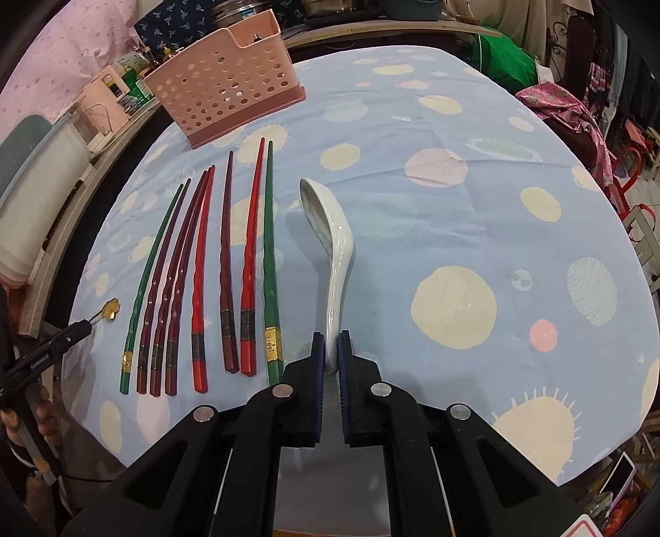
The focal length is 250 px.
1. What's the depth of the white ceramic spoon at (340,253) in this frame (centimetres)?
13.4 cm
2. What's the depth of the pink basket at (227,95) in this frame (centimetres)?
24.8 cm
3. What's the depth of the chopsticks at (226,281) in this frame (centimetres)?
16.7 cm
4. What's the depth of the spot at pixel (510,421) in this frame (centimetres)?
8.8 cm
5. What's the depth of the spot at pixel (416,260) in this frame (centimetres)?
14.1 cm
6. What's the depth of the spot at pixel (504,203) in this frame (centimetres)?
14.1 cm
